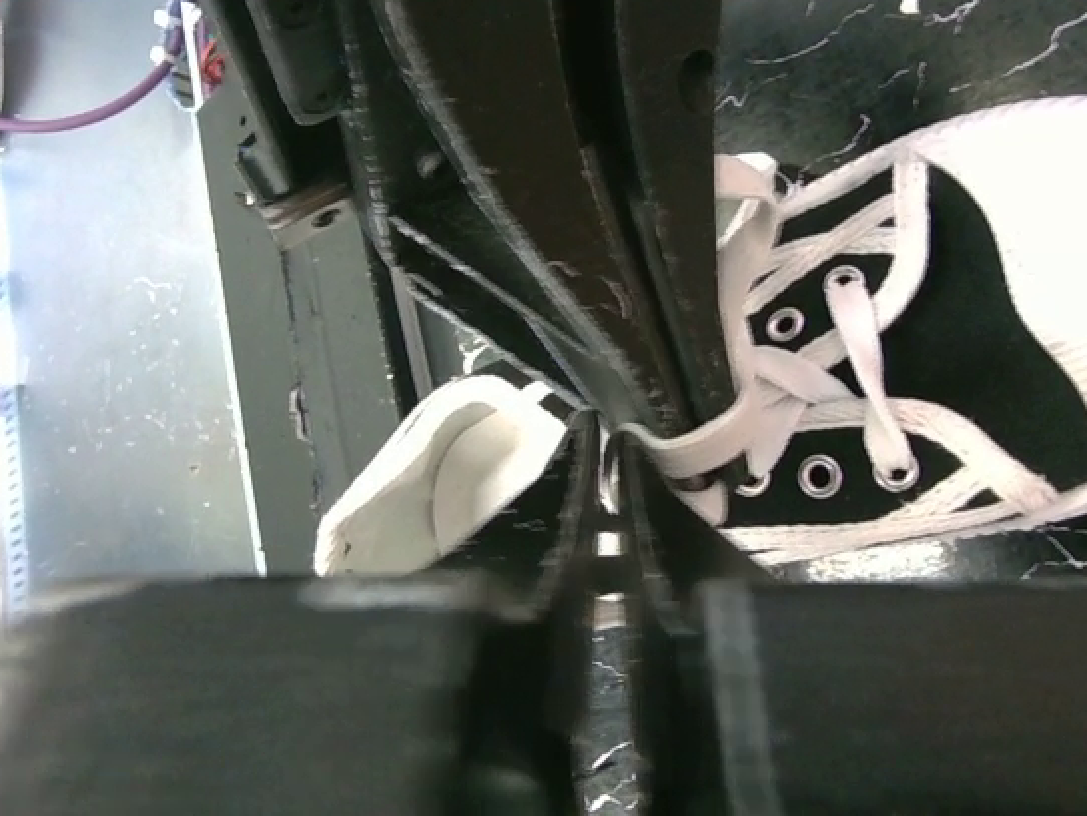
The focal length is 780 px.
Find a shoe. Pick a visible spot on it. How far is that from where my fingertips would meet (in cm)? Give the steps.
Where the fingertips would meet: at (607, 447), depth ≈ 14.9 cm
Shoe: at (996, 308), depth ≈ 15.7 cm
Forward = object depth − fingertip depth = 15.7 − 14.9 = 0.8 cm
Right of the fingertips ≈ 7.8 cm
Down from the fingertips ≈ -2.7 cm
Distance = √(forward² + right² + down²) = √(0.8² + 7.8² + (-2.7)²) = 8.3 cm
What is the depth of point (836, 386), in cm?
16.5
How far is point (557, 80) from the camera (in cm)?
9.9
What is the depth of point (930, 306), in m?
0.16
